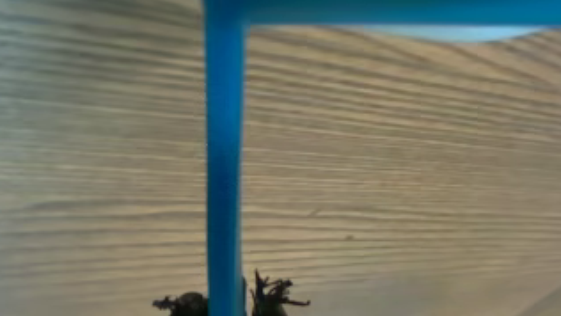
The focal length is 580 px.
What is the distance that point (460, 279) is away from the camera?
432mm

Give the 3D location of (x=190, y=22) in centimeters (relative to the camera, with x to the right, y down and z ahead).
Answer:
(-2.6, -4.0, 16.4)

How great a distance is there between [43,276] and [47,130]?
0.309ft

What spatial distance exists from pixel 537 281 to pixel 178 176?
387 mm

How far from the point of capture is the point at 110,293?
0.917 feet

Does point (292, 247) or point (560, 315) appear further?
point (560, 315)

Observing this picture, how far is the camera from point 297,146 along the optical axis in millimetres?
232

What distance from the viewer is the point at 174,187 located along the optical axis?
0.227m

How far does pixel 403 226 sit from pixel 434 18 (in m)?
0.156

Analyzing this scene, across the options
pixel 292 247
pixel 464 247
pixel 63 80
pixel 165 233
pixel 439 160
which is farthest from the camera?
pixel 464 247

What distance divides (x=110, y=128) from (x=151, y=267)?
10.3 centimetres

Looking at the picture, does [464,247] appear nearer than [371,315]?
Yes

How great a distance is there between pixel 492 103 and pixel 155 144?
0.147 metres

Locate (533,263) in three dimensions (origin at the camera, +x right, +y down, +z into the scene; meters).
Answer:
(0.192, 0.080, 0.457)

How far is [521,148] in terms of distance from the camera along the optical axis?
29.7cm

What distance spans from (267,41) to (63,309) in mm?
178

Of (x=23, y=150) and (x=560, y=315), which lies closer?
(x=23, y=150)

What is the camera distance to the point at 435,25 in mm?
200

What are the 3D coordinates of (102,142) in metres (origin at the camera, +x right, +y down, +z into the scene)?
(-0.061, -0.005, 0.192)

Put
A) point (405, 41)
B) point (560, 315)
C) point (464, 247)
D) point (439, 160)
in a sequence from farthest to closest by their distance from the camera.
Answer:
point (560, 315)
point (464, 247)
point (439, 160)
point (405, 41)

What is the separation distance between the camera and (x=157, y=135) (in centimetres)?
19.9

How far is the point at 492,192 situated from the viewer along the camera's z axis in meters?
0.330

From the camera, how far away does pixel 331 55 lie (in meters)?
0.196
